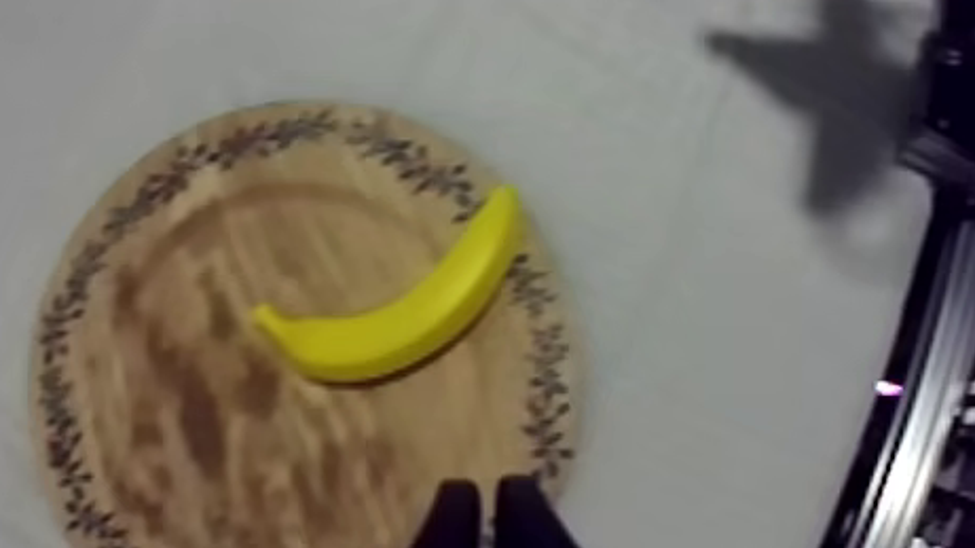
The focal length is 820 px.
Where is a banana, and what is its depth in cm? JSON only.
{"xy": [366, 345], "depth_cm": 40.7}
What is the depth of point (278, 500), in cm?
40.6
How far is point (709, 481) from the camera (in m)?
0.400
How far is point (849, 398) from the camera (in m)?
0.403
